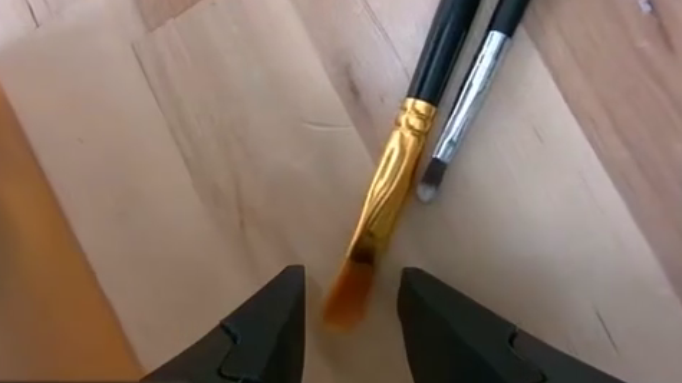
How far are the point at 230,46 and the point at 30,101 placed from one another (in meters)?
0.061

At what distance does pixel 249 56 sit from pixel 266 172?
1.17 inches

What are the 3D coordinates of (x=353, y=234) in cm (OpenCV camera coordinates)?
(0.3, 1.0, 10.9)

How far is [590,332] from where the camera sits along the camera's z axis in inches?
3.91

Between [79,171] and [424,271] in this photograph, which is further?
[79,171]

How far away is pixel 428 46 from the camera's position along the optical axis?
0.350 ft

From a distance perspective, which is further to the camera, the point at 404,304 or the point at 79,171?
the point at 79,171

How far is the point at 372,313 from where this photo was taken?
10.7 centimetres

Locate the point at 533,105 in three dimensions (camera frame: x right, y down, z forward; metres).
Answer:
(0.042, -0.019, 0.105)

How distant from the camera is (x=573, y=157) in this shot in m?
0.103

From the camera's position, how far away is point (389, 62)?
0.111m

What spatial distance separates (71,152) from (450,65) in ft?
0.331

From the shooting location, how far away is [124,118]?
0.398ft

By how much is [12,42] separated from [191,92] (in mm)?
59

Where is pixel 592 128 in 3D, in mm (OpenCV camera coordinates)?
(53, -13, 103)

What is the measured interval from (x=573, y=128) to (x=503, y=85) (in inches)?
0.69

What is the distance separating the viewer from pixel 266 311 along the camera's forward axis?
3.08 inches

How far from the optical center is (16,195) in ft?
0.371

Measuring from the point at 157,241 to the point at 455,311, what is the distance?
7.7cm

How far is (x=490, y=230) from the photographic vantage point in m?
0.104
